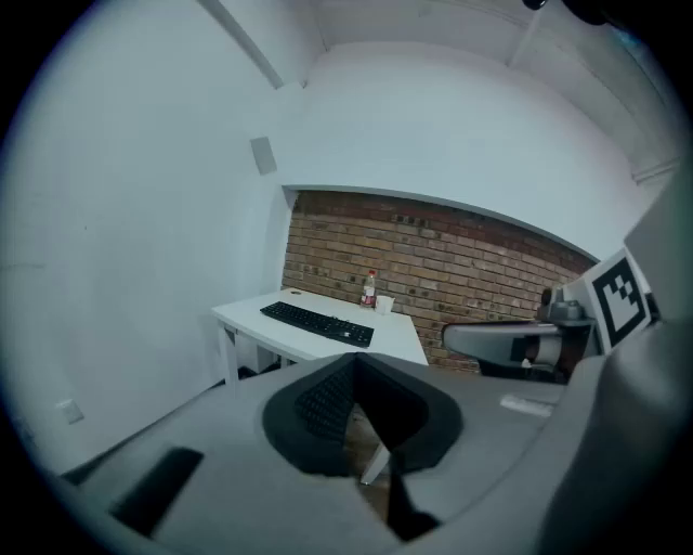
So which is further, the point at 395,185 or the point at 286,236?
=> the point at 286,236
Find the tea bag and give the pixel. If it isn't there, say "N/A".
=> N/A
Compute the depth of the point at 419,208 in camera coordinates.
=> 88cm
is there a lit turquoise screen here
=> nope
